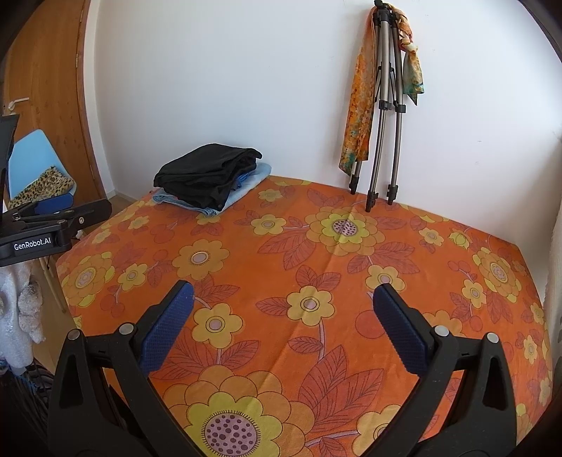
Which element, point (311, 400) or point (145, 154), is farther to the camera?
point (145, 154)

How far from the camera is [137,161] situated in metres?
0.969

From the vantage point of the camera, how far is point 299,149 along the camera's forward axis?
23.06 inches

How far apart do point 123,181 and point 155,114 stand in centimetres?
70.4

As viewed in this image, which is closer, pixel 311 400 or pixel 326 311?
pixel 311 400

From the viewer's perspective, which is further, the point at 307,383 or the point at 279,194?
the point at 279,194

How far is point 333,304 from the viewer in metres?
0.279

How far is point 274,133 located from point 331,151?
0.565 feet

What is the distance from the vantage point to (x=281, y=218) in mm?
449

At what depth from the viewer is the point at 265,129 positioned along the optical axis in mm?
595

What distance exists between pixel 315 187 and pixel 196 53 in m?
0.610

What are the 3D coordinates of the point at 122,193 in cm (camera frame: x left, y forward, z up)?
(115.9, 125.6, 20.6)

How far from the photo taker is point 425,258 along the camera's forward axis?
34.5 centimetres

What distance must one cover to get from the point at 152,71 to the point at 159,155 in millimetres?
399

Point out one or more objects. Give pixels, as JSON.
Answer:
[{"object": "leopard-print cloth", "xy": [42, 186]}, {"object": "wooden door", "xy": [46, 88]}, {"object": "blue chair", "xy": [35, 158]}]

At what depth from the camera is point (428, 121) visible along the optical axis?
38.7 centimetres

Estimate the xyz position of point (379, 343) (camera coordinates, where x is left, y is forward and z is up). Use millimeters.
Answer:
(-120, 219, -150)

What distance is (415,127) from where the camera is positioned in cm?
41.0
